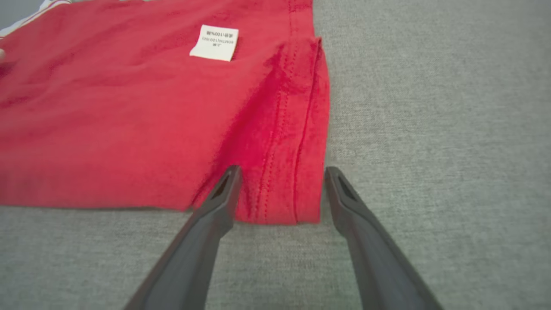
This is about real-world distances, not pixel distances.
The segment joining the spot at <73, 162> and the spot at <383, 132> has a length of 17 cm.
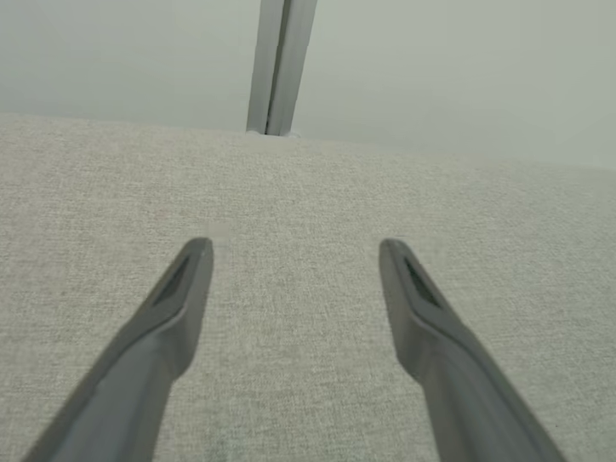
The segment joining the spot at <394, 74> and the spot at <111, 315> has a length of 63 cm.
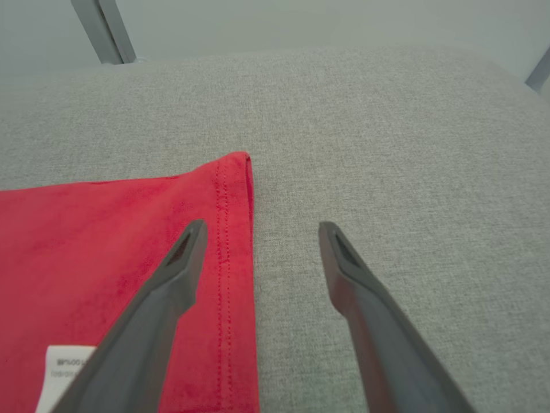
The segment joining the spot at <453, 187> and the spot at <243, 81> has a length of 19 cm.
